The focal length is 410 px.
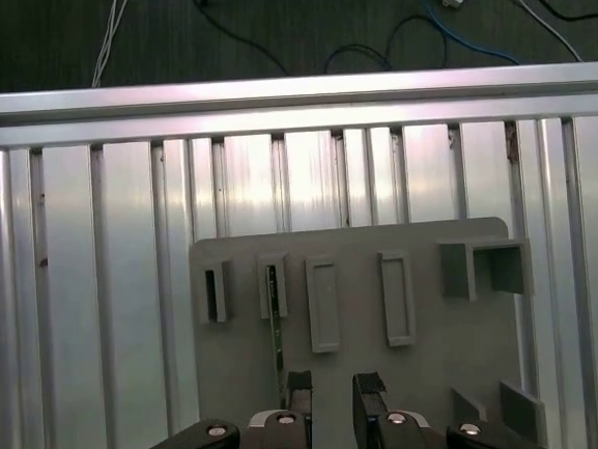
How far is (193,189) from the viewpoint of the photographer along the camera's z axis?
27.5 cm

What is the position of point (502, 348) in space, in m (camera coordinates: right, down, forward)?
(0.133, 0.081, 0.262)

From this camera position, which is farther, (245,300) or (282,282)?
(245,300)

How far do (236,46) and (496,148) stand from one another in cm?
100.9

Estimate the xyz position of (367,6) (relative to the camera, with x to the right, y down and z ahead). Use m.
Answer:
(0.191, -0.607, 1.146)

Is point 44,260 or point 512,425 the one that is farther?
point 44,260

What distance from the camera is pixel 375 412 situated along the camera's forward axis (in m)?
0.122

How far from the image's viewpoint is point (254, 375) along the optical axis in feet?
0.851

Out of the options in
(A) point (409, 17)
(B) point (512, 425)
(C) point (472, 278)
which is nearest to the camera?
(C) point (472, 278)

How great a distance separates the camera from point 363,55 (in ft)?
3.732

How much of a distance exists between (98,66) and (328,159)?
1.095 meters

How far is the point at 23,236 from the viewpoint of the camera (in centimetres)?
27.1

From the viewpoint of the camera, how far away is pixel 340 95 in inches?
10.92

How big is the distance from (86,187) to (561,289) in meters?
0.326

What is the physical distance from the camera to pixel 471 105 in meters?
0.278

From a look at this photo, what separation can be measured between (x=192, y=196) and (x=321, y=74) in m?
0.952

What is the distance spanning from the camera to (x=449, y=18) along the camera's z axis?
1.149 m
